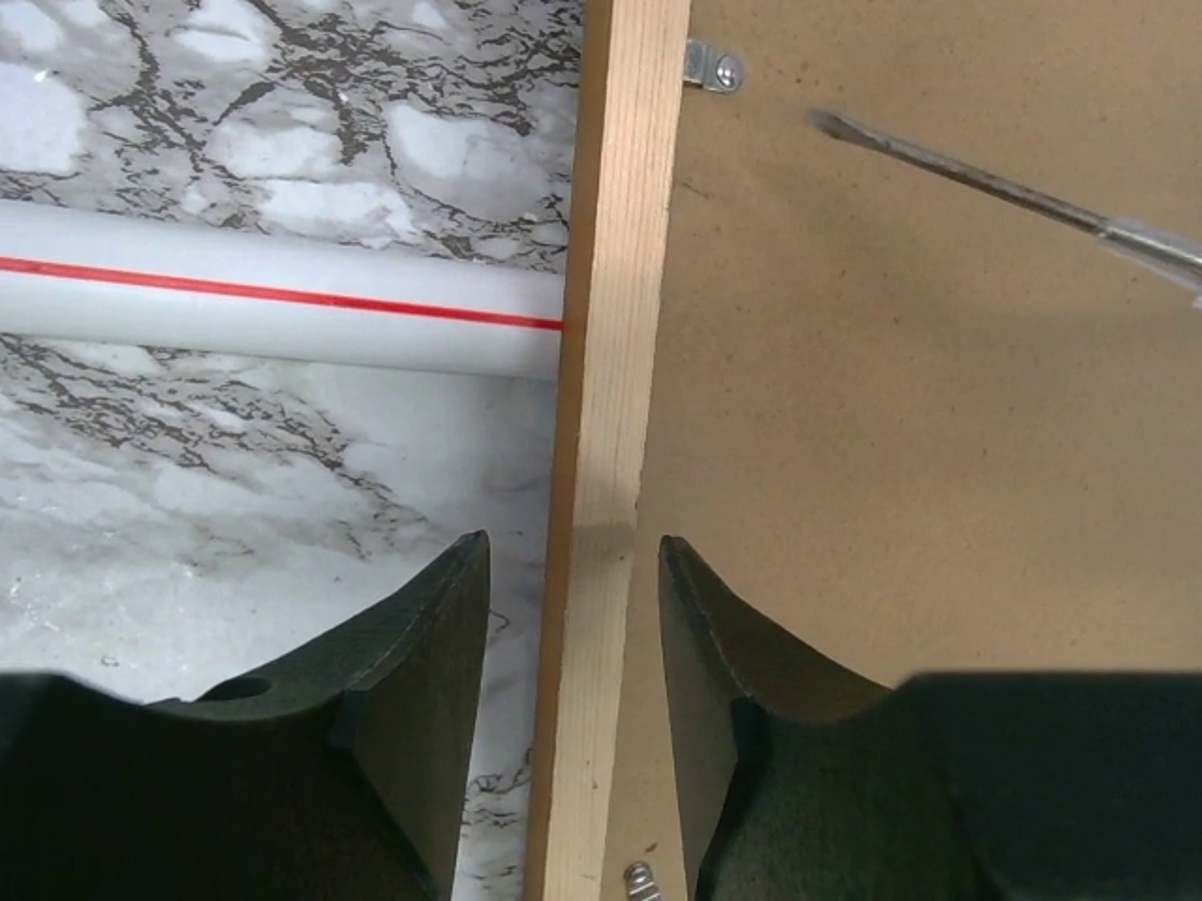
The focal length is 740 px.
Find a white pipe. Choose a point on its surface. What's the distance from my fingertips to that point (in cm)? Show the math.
Where the fingertips would meet: at (574, 553), depth ~ 14.9 cm
White pipe: at (85, 276), depth ~ 13.4 cm
Forward = object depth - fingertip depth = 13.4 - 14.9 = -1.5 cm
Right of the fingertips ~ -9.0 cm
Down from the fingertips ~ -5.3 cm
Distance = sqrt(forward**2 + right**2 + down**2) = sqrt((-1.5)**2 + (-9.0)**2 + (-5.3)**2) = 10.6 cm
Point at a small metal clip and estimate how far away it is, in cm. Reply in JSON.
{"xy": [710, 70], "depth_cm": 14.8}
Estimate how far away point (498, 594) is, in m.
0.196
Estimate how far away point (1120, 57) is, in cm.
17.6
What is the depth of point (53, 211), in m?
0.136
